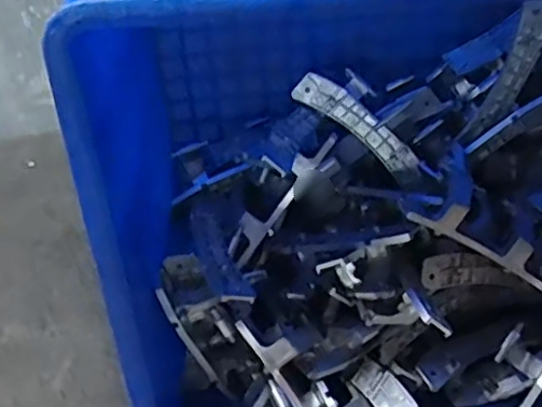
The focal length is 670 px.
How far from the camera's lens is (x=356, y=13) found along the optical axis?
2.052 ft

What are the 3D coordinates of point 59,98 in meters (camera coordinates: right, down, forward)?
(-0.117, -0.059, 0.378)

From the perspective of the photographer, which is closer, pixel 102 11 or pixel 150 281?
pixel 102 11

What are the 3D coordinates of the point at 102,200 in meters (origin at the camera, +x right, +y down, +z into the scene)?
(-0.104, -0.002, 0.422)

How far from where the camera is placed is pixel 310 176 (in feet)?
1.92

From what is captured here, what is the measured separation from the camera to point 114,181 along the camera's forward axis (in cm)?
44.4

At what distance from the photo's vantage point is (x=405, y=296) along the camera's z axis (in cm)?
51.8

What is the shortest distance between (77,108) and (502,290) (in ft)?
1.29

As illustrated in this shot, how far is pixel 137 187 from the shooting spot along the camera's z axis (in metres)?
0.51

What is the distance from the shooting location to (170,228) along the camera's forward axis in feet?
1.99

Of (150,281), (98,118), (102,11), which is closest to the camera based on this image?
(102,11)

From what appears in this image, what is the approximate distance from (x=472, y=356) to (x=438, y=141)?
19.8 cm

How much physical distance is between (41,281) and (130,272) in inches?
15.20

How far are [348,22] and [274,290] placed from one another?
0.27 meters

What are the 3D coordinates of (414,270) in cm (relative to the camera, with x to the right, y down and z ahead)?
(11.8, 5.6, 54.5)

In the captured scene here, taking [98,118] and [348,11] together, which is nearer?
[98,118]

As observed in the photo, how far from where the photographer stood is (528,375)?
0.57 m

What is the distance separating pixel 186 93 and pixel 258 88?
0.242 ft

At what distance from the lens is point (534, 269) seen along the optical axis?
57.8cm

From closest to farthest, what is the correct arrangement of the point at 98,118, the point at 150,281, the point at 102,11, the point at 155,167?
the point at 102,11, the point at 98,118, the point at 150,281, the point at 155,167

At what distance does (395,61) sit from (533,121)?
0.486 ft

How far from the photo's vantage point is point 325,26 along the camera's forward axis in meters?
0.64
